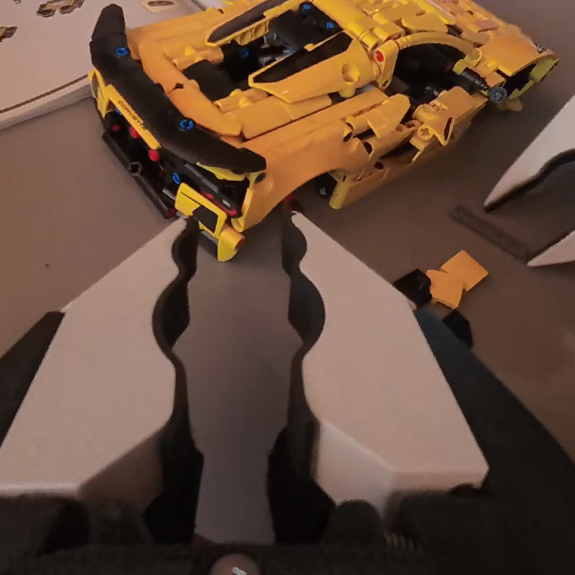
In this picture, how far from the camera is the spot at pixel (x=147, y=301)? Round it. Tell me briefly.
The depth of the spot at pixel (x=147, y=301) is 9 cm.

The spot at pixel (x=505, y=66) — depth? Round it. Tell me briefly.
From the viewpoint of this photo, the spot at pixel (x=505, y=66) is 25 cm away.

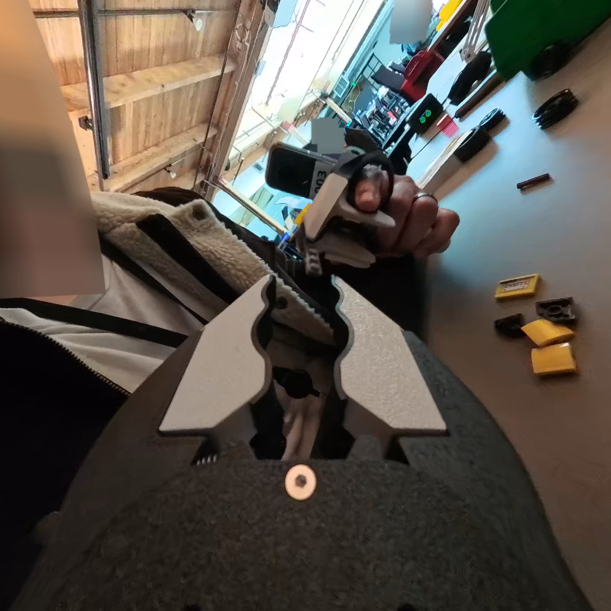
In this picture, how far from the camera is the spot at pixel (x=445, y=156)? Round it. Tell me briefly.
The depth of the spot at pixel (x=445, y=156) is 40 cm.

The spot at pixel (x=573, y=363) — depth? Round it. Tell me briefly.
From the viewpoint of this photo, the spot at pixel (x=573, y=363) is 13 cm away.

